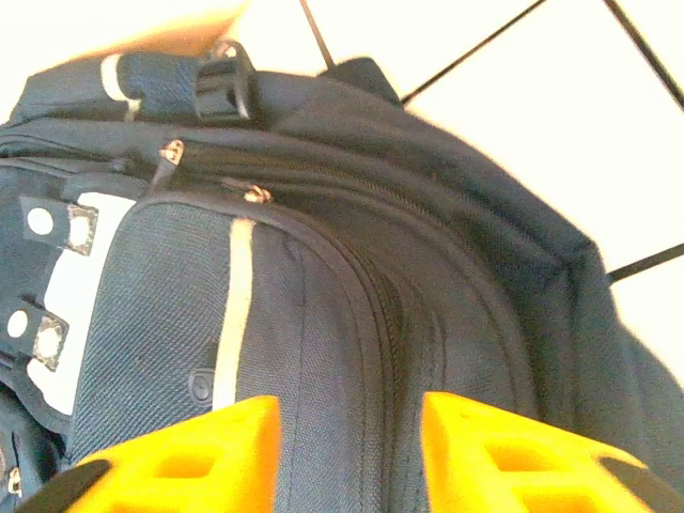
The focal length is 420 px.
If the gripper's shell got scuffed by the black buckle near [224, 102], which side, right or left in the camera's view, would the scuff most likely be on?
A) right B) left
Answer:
B
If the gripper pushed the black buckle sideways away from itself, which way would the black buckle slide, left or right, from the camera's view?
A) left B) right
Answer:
A
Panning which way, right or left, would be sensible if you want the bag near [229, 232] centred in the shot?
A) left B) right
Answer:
A
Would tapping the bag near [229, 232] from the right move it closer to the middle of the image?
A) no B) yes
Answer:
A
